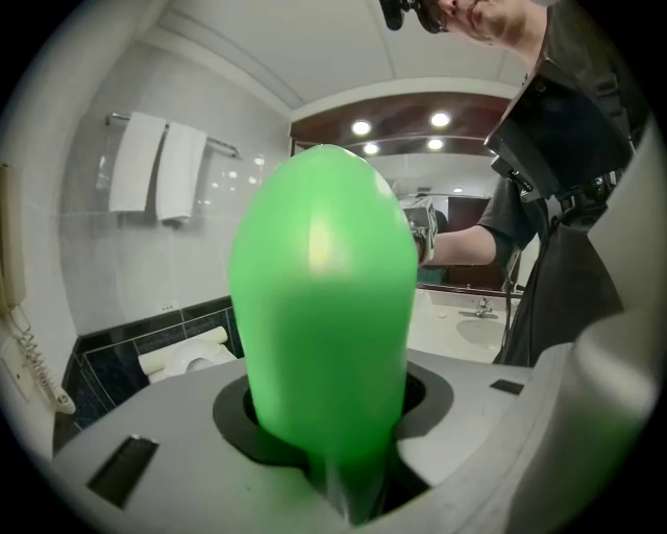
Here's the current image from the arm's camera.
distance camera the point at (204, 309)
~24.3 in
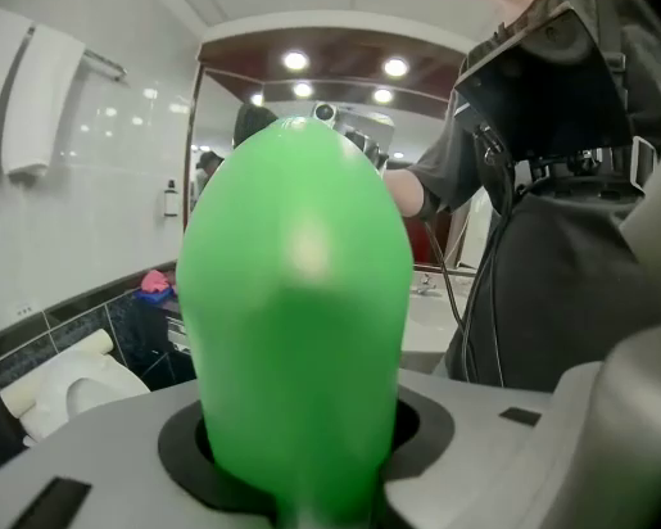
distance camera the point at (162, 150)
~22.8 in
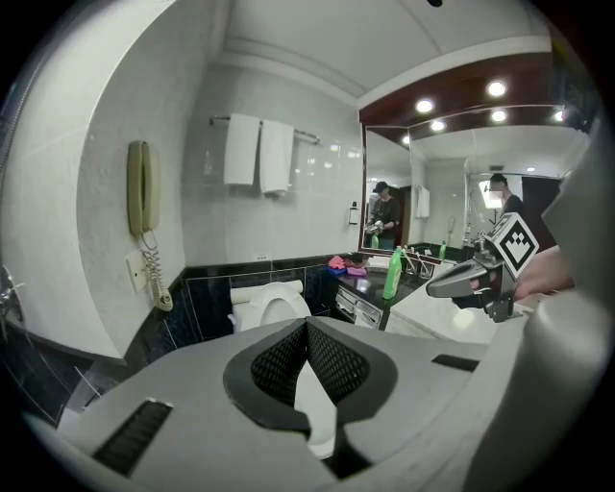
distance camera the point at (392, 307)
~21.0 in
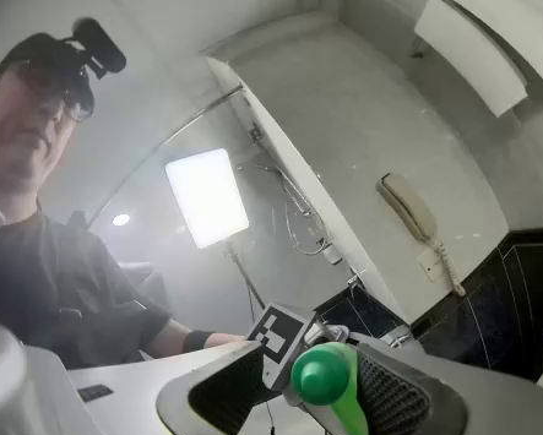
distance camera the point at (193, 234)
~33.4 in
